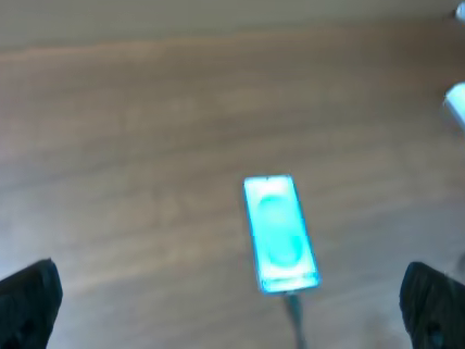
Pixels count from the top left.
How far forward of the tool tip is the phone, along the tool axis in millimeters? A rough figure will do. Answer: 261
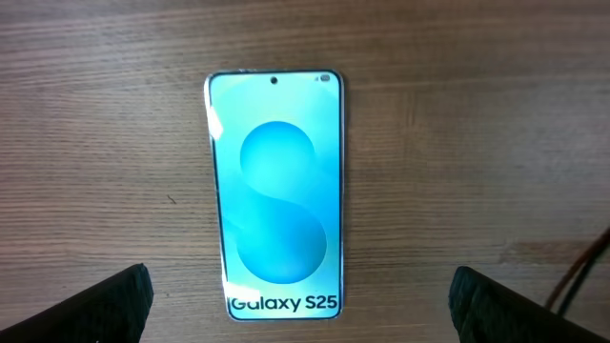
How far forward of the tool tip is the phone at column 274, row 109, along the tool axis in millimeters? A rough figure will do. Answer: 86
